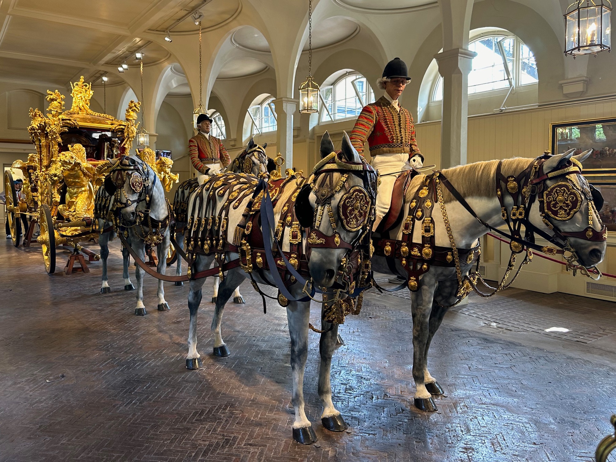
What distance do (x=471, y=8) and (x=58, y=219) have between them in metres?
8.08

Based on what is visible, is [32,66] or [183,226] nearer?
[183,226]

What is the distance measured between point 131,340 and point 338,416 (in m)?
2.87

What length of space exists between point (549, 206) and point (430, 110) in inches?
383

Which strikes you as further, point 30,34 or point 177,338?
point 30,34

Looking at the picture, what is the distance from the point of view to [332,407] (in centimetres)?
321

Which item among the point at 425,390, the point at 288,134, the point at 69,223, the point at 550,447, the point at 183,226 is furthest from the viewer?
the point at 288,134

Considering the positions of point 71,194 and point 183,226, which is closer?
point 183,226

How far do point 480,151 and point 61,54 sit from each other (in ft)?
50.6

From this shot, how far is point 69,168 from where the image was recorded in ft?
27.5

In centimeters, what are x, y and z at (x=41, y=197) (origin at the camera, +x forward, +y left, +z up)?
(884, 530, 66)

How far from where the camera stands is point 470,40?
11523 mm

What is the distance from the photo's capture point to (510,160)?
3.12 meters

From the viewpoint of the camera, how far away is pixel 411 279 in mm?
3455

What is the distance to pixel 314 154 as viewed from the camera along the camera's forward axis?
16047 mm

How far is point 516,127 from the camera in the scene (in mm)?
9477

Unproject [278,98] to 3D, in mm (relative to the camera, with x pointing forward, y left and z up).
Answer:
(10297, 691, 3082)

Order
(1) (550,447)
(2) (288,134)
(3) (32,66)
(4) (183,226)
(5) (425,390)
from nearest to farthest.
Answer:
(1) (550,447) < (5) (425,390) < (4) (183,226) < (2) (288,134) < (3) (32,66)

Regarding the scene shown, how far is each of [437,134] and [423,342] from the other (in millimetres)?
8759

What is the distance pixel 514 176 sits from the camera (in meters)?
3.07

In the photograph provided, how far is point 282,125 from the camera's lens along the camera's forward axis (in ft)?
34.0

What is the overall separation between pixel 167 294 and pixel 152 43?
11062 mm

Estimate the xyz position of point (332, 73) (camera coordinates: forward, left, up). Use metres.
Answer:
(15.11, -0.84, 5.36)
